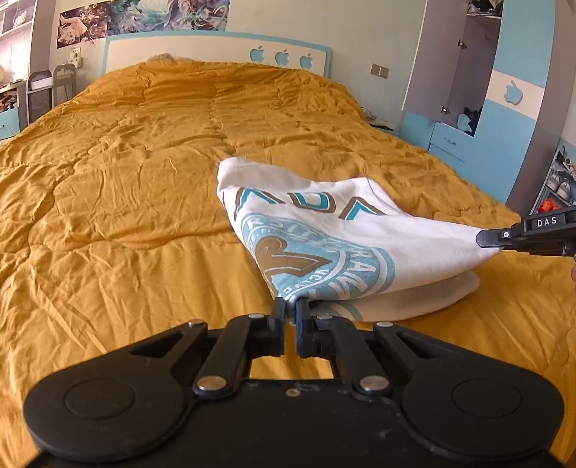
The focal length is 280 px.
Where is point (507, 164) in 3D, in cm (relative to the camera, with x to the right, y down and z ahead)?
(129.6, -41.3, 121.9)

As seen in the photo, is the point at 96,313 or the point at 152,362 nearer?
the point at 152,362

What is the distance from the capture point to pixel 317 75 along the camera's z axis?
155.3cm

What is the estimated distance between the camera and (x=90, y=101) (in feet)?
3.008

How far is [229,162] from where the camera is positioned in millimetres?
402

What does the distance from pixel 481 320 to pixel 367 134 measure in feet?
2.850

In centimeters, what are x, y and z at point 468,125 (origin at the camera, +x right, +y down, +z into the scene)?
(130.4, -79.4, 158.9)

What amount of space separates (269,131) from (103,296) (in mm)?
745

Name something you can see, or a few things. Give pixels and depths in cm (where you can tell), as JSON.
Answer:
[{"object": "mustard quilt", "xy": [138, 179], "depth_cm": 39.7}, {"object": "blue wardrobe", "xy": [502, 105], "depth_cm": 115.2}, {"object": "white T-shirt", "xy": [335, 232]}]

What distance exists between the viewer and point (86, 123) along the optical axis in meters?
0.733

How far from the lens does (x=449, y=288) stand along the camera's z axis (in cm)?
23.9

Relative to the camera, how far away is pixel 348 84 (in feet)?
5.977

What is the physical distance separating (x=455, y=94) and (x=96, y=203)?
2209mm

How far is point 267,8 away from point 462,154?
1.636 m

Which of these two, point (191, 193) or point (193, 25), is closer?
point (191, 193)

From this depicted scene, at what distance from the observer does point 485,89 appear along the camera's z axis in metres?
1.567

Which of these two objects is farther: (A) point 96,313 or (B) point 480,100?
(B) point 480,100

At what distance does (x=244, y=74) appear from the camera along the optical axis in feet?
4.318
